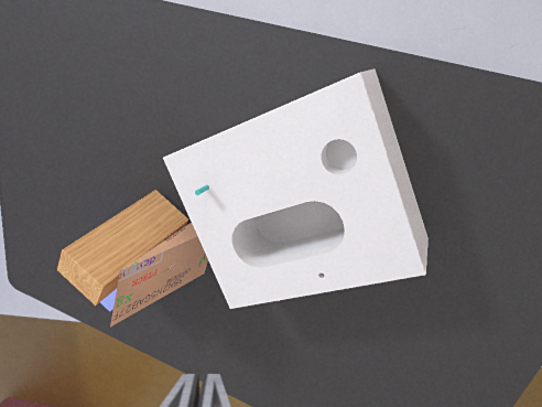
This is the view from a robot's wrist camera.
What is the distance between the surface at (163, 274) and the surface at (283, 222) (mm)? Around 108 mm
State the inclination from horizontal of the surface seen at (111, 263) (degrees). Around 78°
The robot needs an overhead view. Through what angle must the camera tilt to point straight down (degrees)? Around 27°
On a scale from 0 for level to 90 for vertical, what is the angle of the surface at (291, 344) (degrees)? Around 0°
